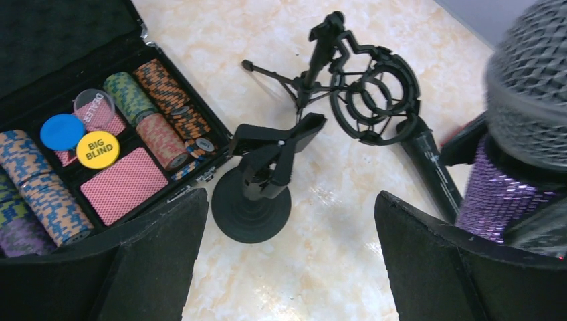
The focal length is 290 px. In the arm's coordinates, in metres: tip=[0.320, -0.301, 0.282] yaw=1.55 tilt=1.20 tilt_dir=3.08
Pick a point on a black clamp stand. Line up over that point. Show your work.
Black clamp stand: at (263, 177)
Where the gripper would land: (264, 236)
Offset right in the picture ≈ -0.011 m
Offset up in the picture ≈ 0.023 m
Picture right, in the arm's axes = (cos(yaw), sin(yaw)) = (cos(1.55), sin(1.55)) = (0.021, 1.000)
Picture up, in the arm's axes = (-sin(yaw), cos(yaw)) = (-1.000, 0.021)
Move = offset right × picture right + offset up × picture up = -0.011 × (0.021, 1.000) + 0.023 × (-1.000, 0.021) = (-0.023, -0.011) m
Goal = tip + move = (0.320, -0.301) + (-0.023, -0.011) = (0.297, -0.312) m
Length of the move = √((-0.023)² + (-0.011)²) = 0.025 m
Lined up already (within 0.02 m)? 0.025 ≥ 0.02, so no
